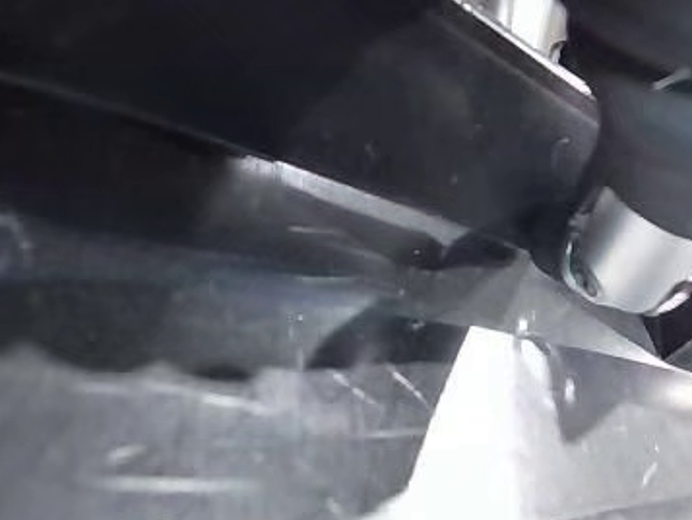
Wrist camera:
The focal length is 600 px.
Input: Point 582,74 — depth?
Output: About 82 millimeters from the camera.
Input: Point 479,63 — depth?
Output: About 106 millimeters from the camera.
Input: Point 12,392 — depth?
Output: About 101 millimeters from the camera.
